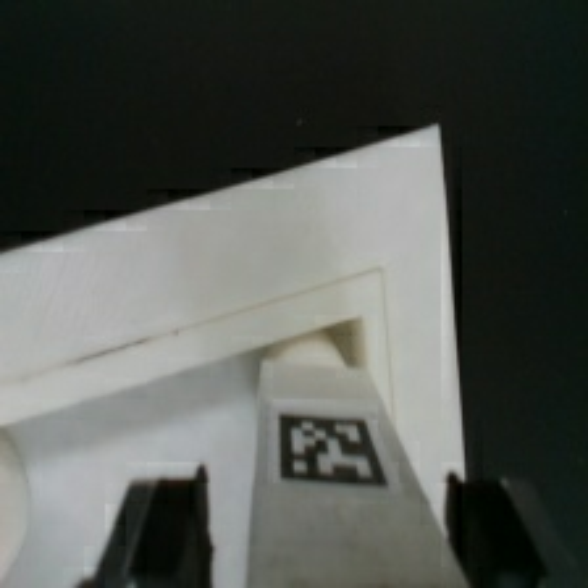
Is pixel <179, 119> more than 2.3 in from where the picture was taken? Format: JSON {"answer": true}
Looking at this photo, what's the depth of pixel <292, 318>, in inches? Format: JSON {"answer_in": 4.9}
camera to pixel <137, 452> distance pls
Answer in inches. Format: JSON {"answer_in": 6.0}
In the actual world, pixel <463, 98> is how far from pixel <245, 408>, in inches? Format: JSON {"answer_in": 4.0}
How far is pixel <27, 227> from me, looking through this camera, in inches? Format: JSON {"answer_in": 5.7}
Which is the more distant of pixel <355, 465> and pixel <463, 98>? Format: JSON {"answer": "pixel <463, 98>"}
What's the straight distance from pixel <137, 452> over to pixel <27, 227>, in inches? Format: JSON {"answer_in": 2.3}
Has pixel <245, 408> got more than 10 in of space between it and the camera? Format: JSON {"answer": false}
